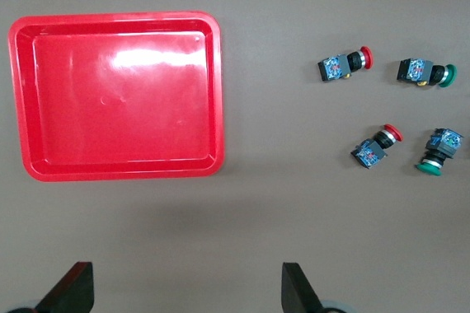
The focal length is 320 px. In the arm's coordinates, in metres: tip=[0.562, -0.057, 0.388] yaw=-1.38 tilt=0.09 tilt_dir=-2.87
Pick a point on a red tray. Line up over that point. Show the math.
Red tray: pixel (117, 91)
Going straight down, the gripper lands at: (200, 144)
Error right in the picture ≈ -0.138 m
Error up in the picture ≈ 0.095 m
Picture right, in the arm's axes = (cos(yaw), sin(yaw)) = (cos(-1.38), sin(-1.38)) = (0.190, -0.982)
Picture up, in the arm's axes = (-sin(yaw), cos(yaw)) = (0.982, 0.190)
Move = error right * picture right + error up * picture up = -0.138 * (0.190, -0.982) + 0.095 * (0.982, 0.190) = (0.067, 0.154) m
New position = tip + move = (0.562, -0.057) + (0.067, 0.154) = (0.629, 0.097) m
Distance to move = sqrt(0.067^2 + 0.154^2) = 0.168 m
Already lined up (within 0.02 m)? 0.168 >= 0.02, so no
